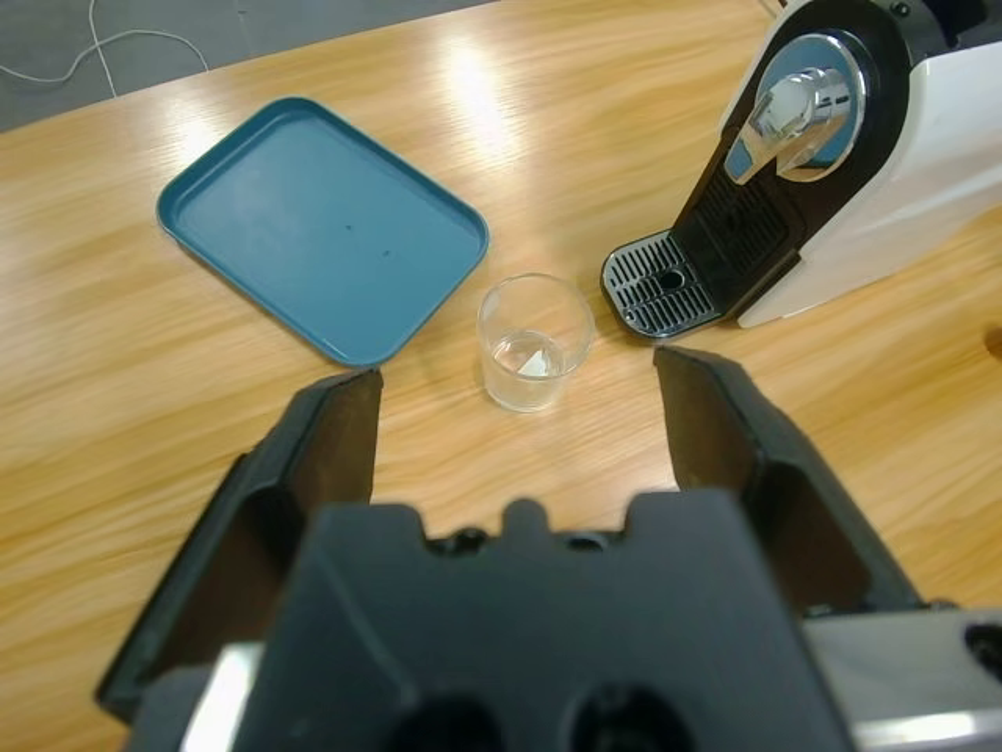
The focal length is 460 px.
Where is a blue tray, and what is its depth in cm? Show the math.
Position in the image: (318, 223)
Opposite edges: (262, 304), (381, 145)
Apparent size = √((381 − 262)² + (304 − 145)²) = 199 px
Real size ≈ 17.3 cm
Depth = focal length × real size ÷ apparent size = 460 × 17.3 ÷ 199 = 40.0 cm
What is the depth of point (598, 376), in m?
0.362
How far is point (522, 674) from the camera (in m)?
0.043
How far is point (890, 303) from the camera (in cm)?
39.6
